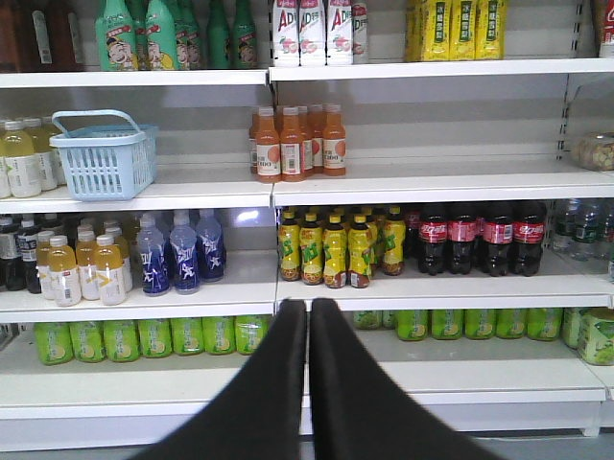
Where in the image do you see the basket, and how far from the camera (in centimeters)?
(104, 156), 109.0 centimeters

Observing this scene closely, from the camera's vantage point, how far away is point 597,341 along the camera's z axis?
116.0 cm

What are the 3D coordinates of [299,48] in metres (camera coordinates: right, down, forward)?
(-0.012, -0.408, 1.157)

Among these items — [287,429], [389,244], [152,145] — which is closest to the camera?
[287,429]

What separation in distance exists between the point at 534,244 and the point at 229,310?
2.543ft

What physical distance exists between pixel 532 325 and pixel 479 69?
670 mm

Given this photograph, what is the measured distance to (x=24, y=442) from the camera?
1310mm

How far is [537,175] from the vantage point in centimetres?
126.8

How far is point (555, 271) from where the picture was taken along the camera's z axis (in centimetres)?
118.8

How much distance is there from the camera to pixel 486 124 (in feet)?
4.788

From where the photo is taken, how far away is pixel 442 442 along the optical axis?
2.45 inches

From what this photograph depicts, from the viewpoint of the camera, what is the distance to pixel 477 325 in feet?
4.092

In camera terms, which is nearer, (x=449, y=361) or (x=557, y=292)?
(x=557, y=292)

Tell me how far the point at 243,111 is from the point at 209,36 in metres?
0.229

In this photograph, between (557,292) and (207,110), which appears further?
(207,110)

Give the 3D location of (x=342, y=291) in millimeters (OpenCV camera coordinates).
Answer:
(101, 207, 1291)

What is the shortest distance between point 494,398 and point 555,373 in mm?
176

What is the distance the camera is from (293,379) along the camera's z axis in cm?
8.1
